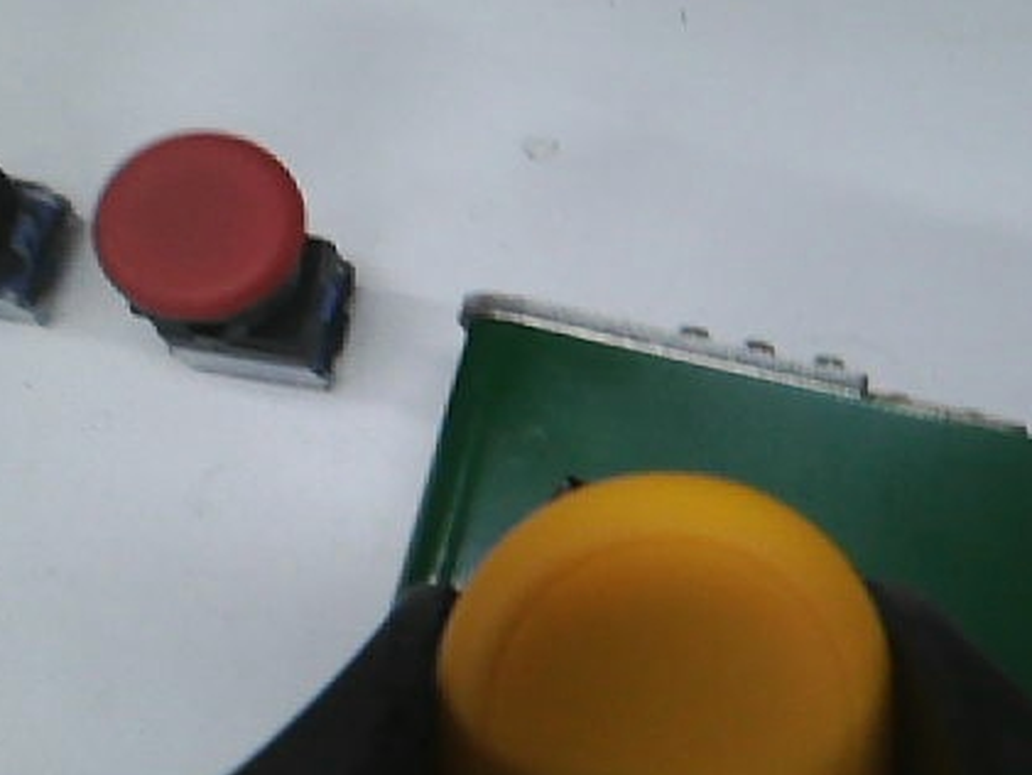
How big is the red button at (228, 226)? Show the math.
Real span ≈ 3.7 cm
Edges: (94, 226), (302, 226)
Span in pixels = 302 - 94 = 208 px
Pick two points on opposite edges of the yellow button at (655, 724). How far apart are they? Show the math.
Real span ≈ 3.7 cm
Edges: (444, 724), (886, 724)
Span in pixels = 886 - 444 = 442 px
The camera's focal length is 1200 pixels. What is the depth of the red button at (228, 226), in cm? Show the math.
Distance = focal length × real span / span in pixels = 1200 × 3.7 / 208 = 21.3 cm
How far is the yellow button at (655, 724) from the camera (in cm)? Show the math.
Distance = focal length × real span / span in pixels = 1200 × 3.7 / 442 = 10.0 cm
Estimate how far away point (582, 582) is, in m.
0.10
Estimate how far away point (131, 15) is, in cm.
31.3
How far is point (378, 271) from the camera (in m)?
0.30
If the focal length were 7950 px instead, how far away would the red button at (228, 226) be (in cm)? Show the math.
Distance = focal length × real span / span in pixels = 7950 × 3.7 / 208 = 141.4 cm
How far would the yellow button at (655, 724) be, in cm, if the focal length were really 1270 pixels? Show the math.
Distance = focal length × real span / span in pixels = 1270 × 3.7 / 442 = 10.6 cm
